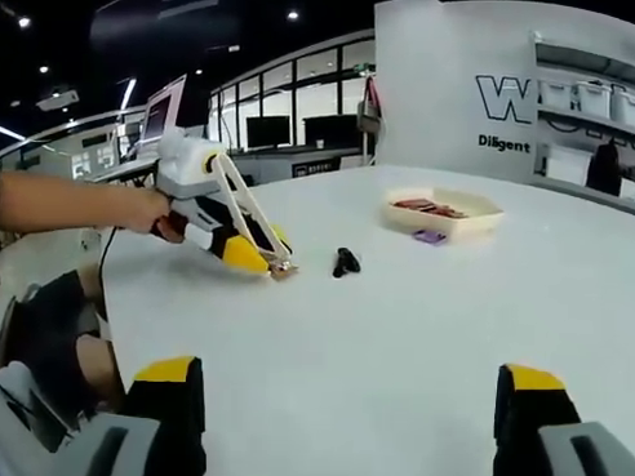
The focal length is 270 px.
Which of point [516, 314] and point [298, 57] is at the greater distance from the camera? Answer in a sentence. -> I think point [298, 57].
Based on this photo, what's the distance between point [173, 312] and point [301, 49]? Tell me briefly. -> Roughly 454.4 centimeters.
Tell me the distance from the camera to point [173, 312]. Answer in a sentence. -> It's 22.1 centimeters away.
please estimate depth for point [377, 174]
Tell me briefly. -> 92.2 centimeters, roughly.
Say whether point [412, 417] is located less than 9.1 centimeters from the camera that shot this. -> Nope.
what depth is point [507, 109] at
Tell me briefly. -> Somewhere near 185.8 centimeters.
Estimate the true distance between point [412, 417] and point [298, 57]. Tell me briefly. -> Just about 473.0 centimeters.
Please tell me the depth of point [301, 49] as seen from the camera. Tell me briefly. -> Looks like 357.8 centimeters.
